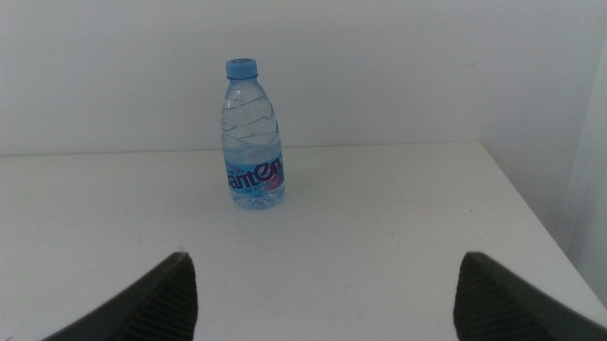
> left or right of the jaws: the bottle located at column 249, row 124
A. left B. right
A. left
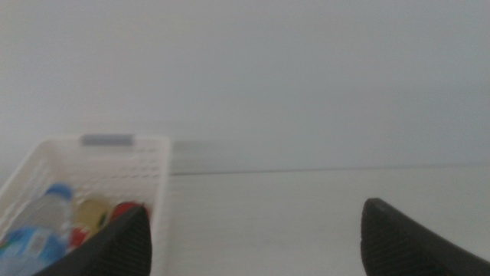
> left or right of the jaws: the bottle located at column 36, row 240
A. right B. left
B. left
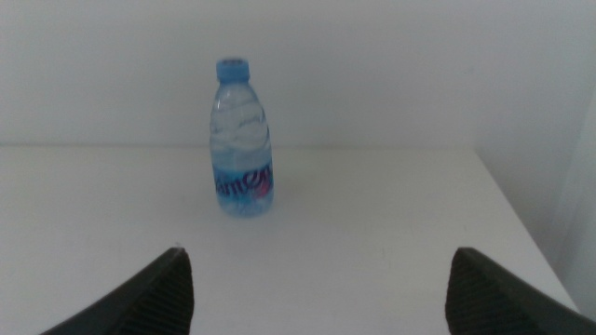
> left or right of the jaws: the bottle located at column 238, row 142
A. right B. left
B. left
